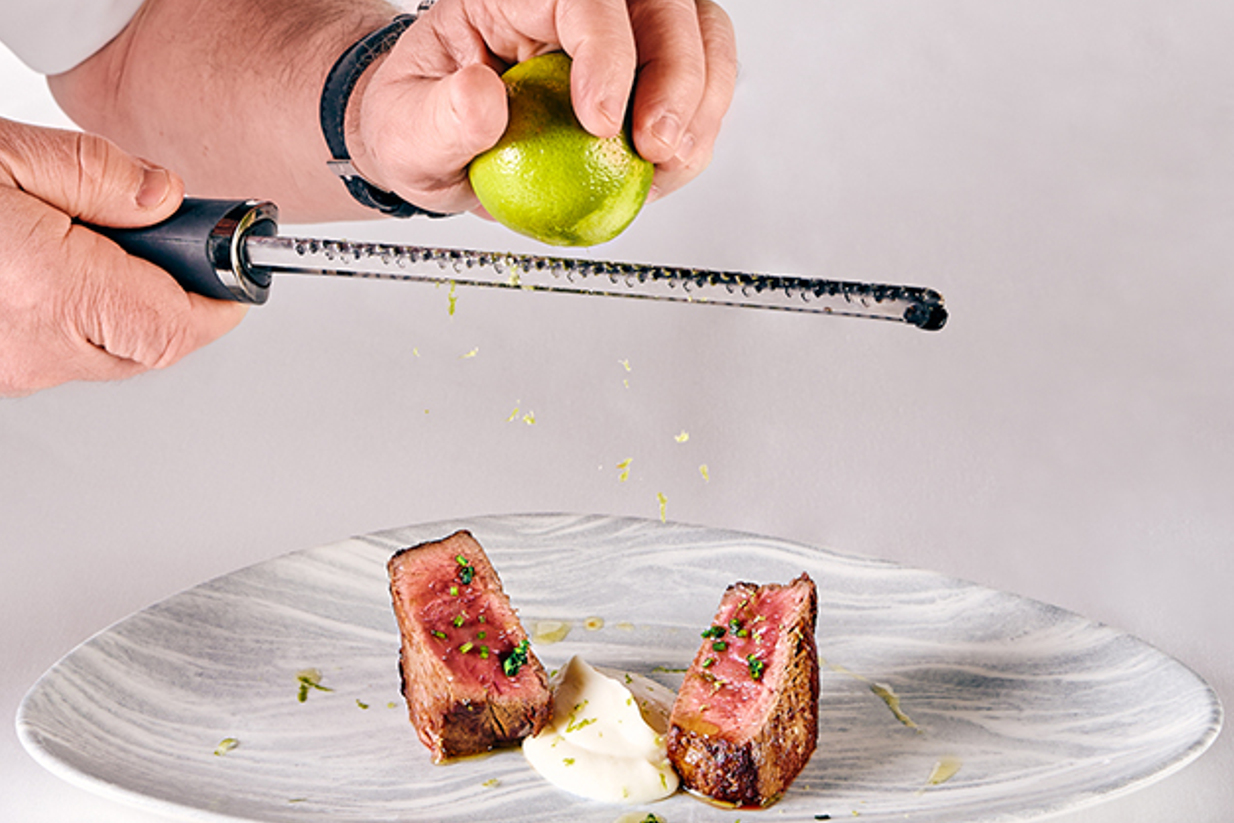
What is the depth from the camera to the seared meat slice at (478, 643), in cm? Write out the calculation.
Edges: (420, 543), (504, 748)
Actual size across the line of sight ≈ 6.0 cm
Apparent size = √((504 − 420)² + (748 − 543)²) = 222 px
Focal length ≈ 3740 px
Depth = focal length × actual size ÷ apparent size = 3740 × 6.0 ÷ 222 = 101.1 cm
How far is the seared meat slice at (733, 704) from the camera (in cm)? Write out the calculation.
Edges: (748, 581), (739, 807)
Actual size across the line of sight ≈ 6.0 cm
Apparent size = √((748 − 739)² + (807 − 581)²) = 226 px
Depth = focal length × actual size ÷ apparent size = 3740 × 6.0 ÷ 226 = 99.3 cm
